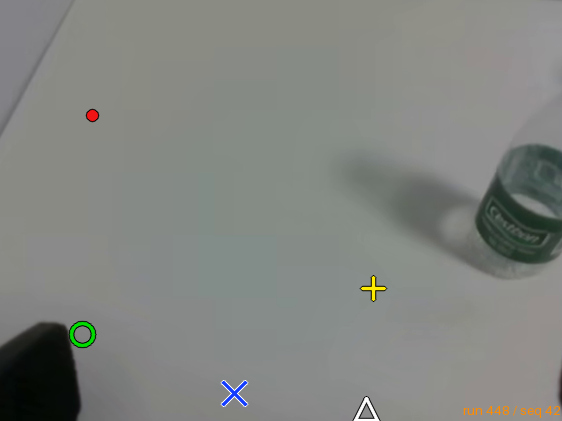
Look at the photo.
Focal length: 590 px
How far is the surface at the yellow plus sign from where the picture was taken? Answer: 417 mm.
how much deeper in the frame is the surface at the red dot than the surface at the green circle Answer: 144 mm.
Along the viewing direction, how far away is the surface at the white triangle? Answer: 359 mm.
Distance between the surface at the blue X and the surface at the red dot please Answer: 299 mm.
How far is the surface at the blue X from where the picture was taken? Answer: 367 mm.
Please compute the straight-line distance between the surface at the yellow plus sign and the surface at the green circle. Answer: 199 mm.
